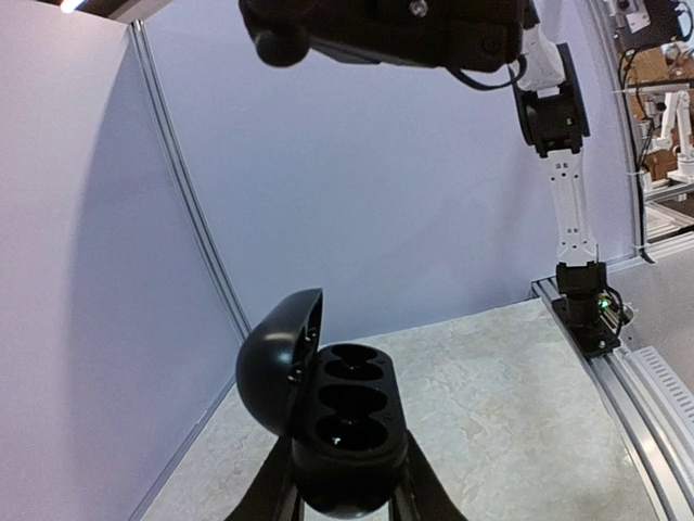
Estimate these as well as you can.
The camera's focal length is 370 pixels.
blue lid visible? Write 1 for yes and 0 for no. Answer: 0
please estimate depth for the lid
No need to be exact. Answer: Roughly 7cm.
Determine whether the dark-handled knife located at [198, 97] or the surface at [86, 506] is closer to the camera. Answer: I don't see a dark-handled knife.
